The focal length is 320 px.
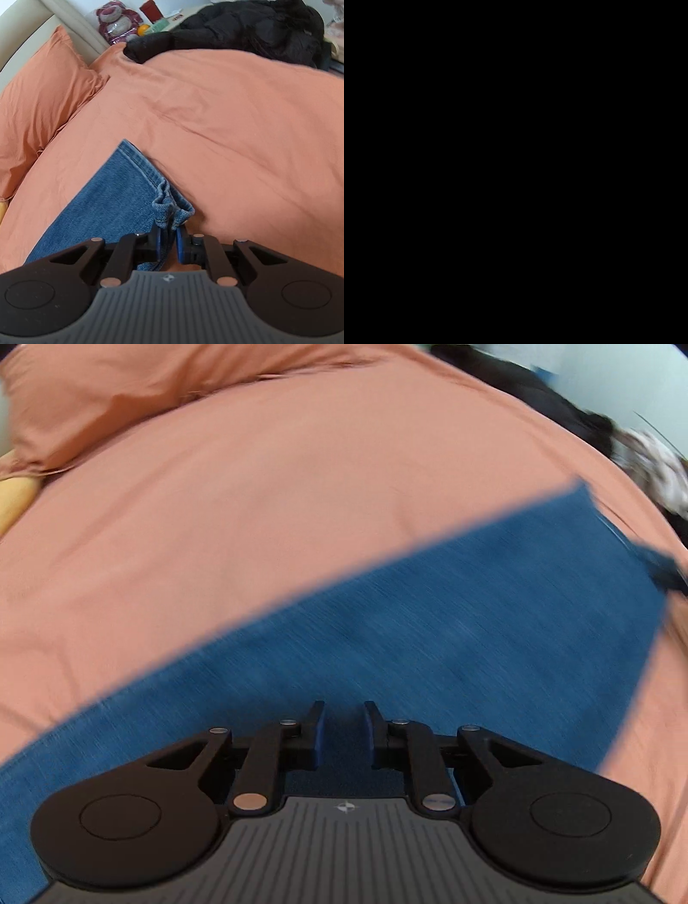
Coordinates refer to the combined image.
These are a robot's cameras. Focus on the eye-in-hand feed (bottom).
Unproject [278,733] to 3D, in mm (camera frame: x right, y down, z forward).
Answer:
(-21, 32, 94)

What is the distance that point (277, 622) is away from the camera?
0.178 meters

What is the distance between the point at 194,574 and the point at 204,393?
15.49 inches

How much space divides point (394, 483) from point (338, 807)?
27.0 cm

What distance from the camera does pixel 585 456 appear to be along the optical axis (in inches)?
13.25

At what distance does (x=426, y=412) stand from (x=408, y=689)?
0.376 metres

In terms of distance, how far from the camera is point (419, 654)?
16.9 cm

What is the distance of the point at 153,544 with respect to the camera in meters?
0.227

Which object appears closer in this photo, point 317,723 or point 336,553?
point 317,723

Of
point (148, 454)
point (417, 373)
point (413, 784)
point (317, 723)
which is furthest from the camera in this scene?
point (417, 373)

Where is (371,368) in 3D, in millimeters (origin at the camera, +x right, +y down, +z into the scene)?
(49, -470, 421)

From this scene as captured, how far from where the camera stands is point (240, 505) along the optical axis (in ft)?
0.809

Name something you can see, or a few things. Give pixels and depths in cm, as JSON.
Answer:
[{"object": "orange cover", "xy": [258, 495], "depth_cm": 25.2}, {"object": "jeans", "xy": [430, 636], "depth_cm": 17.4}]

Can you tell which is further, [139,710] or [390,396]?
[390,396]

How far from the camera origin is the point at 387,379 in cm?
39.4

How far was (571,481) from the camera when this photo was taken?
0.298 m

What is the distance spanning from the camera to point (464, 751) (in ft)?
0.285

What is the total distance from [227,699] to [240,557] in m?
0.112
